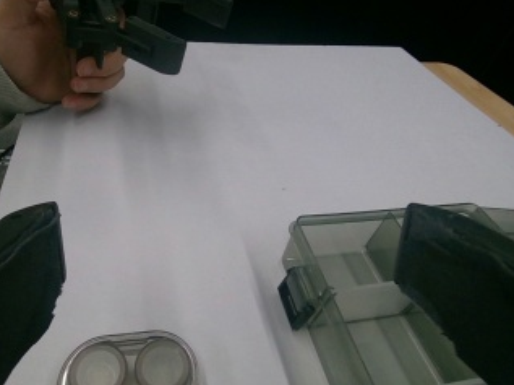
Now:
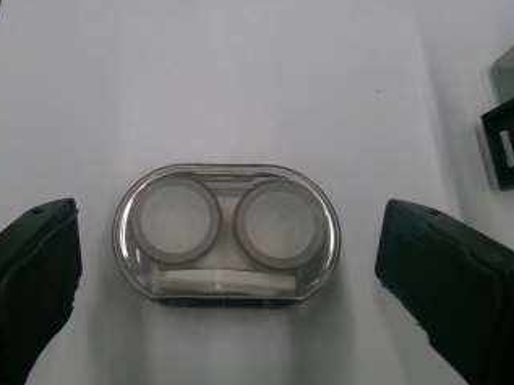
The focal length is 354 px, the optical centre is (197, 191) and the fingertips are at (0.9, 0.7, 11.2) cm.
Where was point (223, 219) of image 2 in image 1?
[128, 369]
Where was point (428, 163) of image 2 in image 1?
[255, 318]
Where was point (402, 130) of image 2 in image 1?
[238, 300]
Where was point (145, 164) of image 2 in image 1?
[79, 339]
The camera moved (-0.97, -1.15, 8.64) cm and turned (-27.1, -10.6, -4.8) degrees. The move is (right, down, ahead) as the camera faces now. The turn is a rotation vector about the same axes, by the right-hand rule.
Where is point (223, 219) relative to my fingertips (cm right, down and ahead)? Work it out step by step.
Same point in image 1: (128, 369)
Lens distortion: small
Without the rotation = (128, 369) rotated by (27.1, 10.6, 4.8) degrees = (193, 184)
Shift in y = 184 - 219 = -35 px
Pixels from centre = 184 - 191 = -7 px
Depth = (focal length · move down - pixels from centre · move ahead) / shift = (354 · (-1.15) - (-7) · 8.64) / (-35) = (-407.1 - (-60.48)) / (-35) = -346.62 / (-35) = 9.9 cm
Right of the camera = (x - centre x) · depth / focal length = (223 - 197) · 9.9 / 354 = 0.7 cm
Down from the camera = (y - centre y) · depth / focal length = (219 - 191) · 9.9 / 354 = 0.8 cm
From the fingertips = (right, down, depth) - fingertips = (0.7, 0.8, 9.9) - (0.9, 0.7, 11.2) = (-0.2, 0.1, -1.3) cm
Is that point where the fingertips would close? yes
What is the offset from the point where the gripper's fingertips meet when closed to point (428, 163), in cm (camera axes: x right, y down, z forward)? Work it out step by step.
Same point in image 1: (255, 318)
Lens distortion: small
Without the rotation = (255, 318) rotated by (27.1, 10.6, 4.8) degrees = (317, 154)
Shift in x = 317 - 428 = -111 px
Pixels from centre = 317 - 197 = 120 px
Depth = (focal length · move right - pixels from centre · move ahead) / shift = (354 · (-0.97) - 120 · 8.64) / (-111) = (-343.38 - 1036.8) / (-111) = -1380.18 / (-111) = 12.4 cm
Right of the camera = (x - centre x) · depth / focal length = (428 - 197) · 12.4 / 354 = 8.1 cm
Down from the camera = (y - centre y) · depth / focal length = (163 - 191) · 12.4 / 354 = -1.0 cm
From the fingertips = (right, down, depth) - fingertips = (8.1, -1.0, 12.4) - (0.9, 0.7, 11.2) = (7.2, -1.7, 1.2) cm
Is that point where the fingertips would close? no
